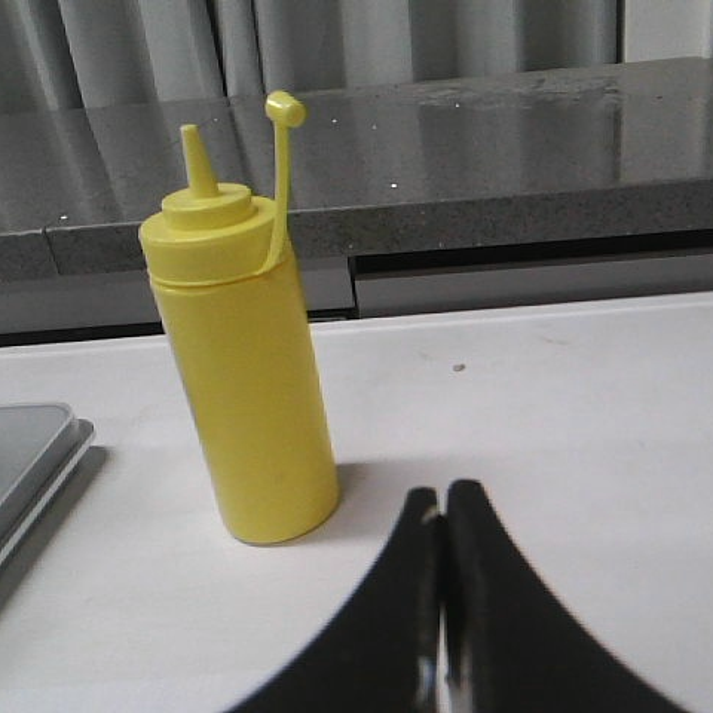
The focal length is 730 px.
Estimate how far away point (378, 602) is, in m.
0.08
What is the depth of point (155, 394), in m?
0.52
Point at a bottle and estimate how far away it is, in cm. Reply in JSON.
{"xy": [216, 245], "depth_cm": 29.9}
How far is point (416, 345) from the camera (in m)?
0.55
